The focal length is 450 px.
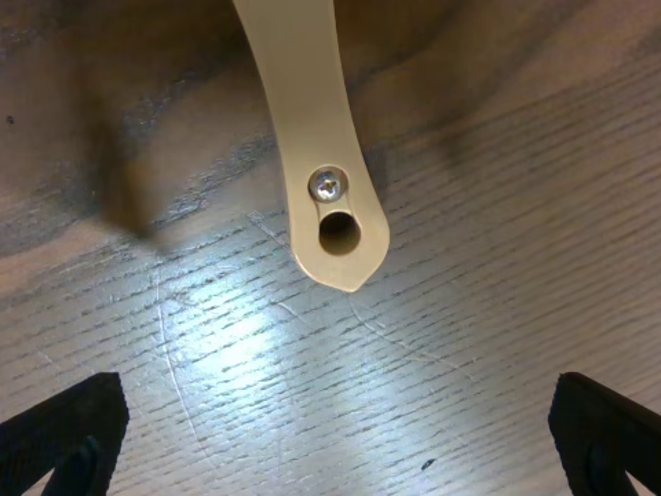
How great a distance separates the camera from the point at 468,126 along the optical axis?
11.9 centimetres

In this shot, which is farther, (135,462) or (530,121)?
(135,462)

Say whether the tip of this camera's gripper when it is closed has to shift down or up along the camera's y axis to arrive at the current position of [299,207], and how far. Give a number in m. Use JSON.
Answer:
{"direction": "up", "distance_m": 0.044}

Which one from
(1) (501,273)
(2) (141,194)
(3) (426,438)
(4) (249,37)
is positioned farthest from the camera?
(3) (426,438)

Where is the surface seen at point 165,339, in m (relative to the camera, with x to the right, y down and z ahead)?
(-0.049, 0.027, 0.134)

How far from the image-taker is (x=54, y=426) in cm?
7.4

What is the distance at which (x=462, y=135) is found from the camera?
120mm

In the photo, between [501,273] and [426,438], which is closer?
[501,273]

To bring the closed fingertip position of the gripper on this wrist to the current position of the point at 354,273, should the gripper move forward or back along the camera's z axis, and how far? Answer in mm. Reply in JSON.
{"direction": "forward", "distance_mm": 20}

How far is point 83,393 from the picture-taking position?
3.24 inches

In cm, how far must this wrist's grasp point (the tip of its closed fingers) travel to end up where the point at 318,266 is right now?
3.5

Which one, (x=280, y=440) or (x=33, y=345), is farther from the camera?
(x=280, y=440)

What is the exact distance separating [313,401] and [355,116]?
0.307 ft

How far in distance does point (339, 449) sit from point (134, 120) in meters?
0.13

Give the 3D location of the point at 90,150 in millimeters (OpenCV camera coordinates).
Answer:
(-59, -24, 110)

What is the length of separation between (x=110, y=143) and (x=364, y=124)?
0.208 feet

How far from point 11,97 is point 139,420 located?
10.1cm

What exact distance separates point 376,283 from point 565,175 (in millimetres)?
63

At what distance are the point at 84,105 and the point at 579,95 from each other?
0.415 feet

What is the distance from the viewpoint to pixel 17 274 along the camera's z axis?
0.395 ft

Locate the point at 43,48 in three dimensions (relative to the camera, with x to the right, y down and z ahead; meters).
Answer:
(-0.065, -0.045, 0.100)

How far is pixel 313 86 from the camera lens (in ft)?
0.32

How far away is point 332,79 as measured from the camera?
9.8cm

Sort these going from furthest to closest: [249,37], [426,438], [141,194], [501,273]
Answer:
[426,438], [501,273], [141,194], [249,37]

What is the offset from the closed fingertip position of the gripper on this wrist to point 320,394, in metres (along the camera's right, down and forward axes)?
(-0.004, 0.015, 0.054)

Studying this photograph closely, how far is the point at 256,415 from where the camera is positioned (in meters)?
0.15

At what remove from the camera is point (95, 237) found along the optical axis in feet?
0.39
